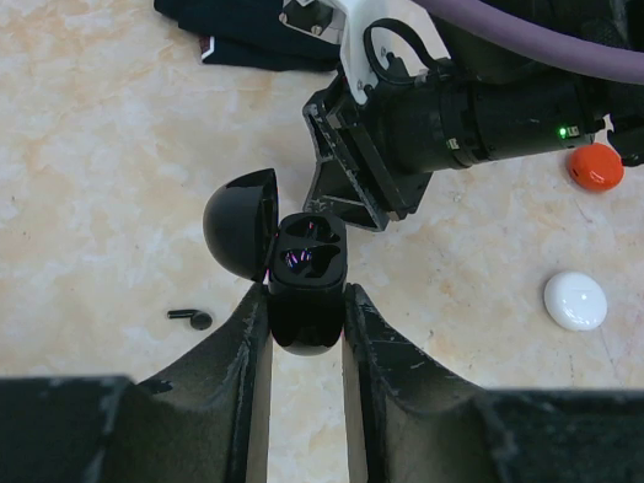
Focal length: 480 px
For this photo, is point (384, 160) or point (199, 92) closer to the camera?
Answer: Point (384, 160).
For this photo, is the black charging case at (310, 261) or point (309, 3) closer to the camera?
Answer: The black charging case at (310, 261).
For this photo, is point (32, 130) or point (604, 133) closer to the camera?
Answer: Point (32, 130).
For this photo, is point (278, 48) or point (32, 366) closer to the camera?
Answer: Point (32, 366).
